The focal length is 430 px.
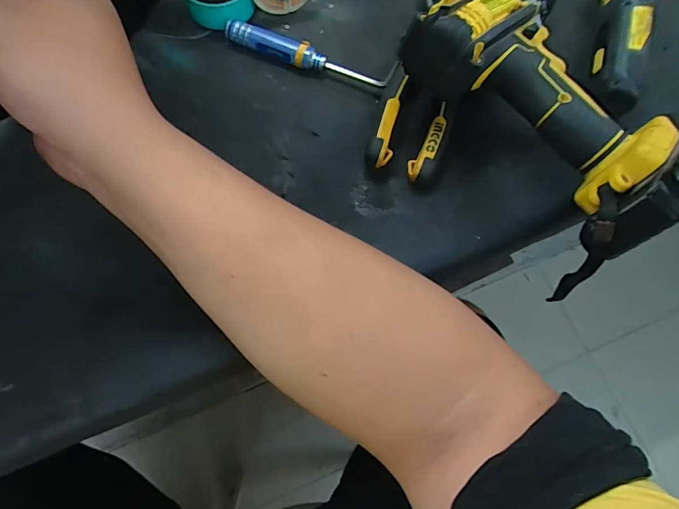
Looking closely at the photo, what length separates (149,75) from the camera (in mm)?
340

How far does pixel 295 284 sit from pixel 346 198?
127 mm

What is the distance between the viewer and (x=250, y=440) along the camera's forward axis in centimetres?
96.0

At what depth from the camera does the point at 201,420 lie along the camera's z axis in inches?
37.63

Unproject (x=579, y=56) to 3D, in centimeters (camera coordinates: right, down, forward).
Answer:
(21.0, -17.4, 37.8)

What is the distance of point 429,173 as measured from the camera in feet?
1.054

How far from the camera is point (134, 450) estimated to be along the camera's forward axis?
91.6 cm

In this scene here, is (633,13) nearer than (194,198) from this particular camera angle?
No

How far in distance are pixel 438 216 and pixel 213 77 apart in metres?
0.216

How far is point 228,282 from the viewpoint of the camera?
0.226 m

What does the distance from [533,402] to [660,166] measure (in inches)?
6.17

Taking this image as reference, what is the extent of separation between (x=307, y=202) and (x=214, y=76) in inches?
5.39

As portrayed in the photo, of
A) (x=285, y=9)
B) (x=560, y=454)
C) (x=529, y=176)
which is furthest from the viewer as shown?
(x=285, y=9)

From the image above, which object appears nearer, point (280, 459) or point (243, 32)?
point (243, 32)

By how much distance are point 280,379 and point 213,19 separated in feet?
1.013

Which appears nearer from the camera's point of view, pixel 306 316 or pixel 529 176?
pixel 306 316

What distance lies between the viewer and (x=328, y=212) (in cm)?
32.6

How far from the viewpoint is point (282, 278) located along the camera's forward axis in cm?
22.1

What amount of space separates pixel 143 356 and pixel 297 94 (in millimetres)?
237

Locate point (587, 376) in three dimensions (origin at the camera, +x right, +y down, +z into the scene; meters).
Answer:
(0.651, 0.321, 1.138)

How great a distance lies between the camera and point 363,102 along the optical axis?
358 millimetres

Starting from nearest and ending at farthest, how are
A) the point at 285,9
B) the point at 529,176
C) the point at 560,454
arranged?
the point at 560,454 < the point at 529,176 < the point at 285,9

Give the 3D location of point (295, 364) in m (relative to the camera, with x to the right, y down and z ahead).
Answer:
(-0.025, 0.062, 0.242)
